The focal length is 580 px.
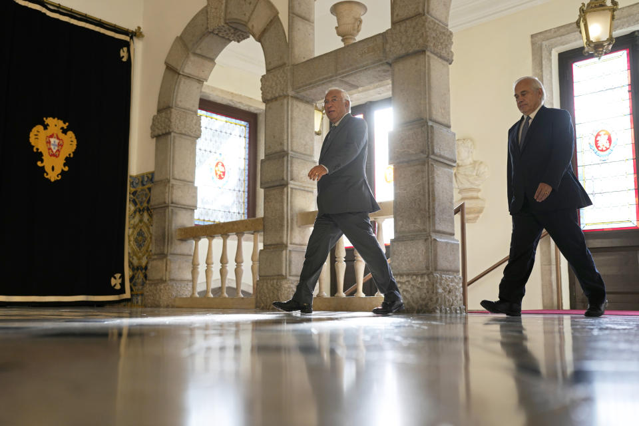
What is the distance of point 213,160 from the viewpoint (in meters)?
10.6

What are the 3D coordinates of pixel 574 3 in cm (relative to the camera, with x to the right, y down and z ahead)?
(347, -285, 788)

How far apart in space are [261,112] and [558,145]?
845 cm

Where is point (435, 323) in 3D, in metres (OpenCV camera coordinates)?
(0.46, 0.44, 2.29)

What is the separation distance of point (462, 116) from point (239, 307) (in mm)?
4934

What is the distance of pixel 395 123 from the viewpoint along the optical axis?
4488 millimetres

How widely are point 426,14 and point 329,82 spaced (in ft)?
3.82

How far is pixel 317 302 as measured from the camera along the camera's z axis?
5070mm

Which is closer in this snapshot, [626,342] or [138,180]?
[626,342]

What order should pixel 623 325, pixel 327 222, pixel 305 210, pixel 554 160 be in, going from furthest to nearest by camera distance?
pixel 305 210 → pixel 327 222 → pixel 554 160 → pixel 623 325

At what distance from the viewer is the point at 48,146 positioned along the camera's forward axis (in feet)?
22.7

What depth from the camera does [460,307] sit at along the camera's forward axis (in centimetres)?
427

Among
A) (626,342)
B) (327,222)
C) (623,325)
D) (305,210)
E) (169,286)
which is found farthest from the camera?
(169,286)

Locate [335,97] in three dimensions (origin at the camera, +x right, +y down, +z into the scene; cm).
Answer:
(11, -80, 400)

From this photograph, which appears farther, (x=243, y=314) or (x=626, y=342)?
(x=243, y=314)

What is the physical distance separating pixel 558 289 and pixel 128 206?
5.71 m

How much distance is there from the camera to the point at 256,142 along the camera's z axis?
1126cm

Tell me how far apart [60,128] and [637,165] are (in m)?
7.38

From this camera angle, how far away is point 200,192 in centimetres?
1031

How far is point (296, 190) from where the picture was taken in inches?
217

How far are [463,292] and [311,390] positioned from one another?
15.0 feet

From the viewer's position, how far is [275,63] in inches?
227
